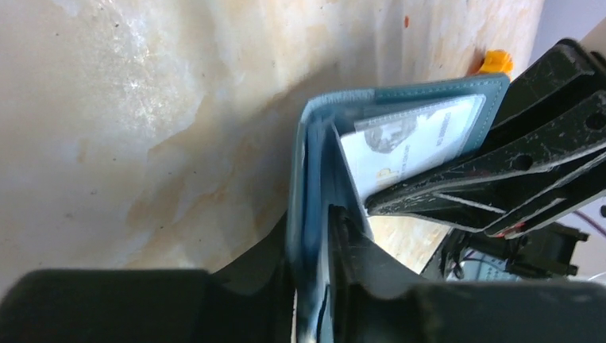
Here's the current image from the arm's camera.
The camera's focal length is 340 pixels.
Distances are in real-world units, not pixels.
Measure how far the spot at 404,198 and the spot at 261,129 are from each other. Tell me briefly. Close to 89 millimeters.
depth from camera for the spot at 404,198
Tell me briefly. The spot at 404,198 sits about 184 millimeters away.
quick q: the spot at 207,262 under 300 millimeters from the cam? yes
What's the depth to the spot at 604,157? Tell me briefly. About 155 millimeters from the camera.
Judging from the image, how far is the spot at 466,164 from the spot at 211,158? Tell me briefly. Best guess: 124 millimeters.
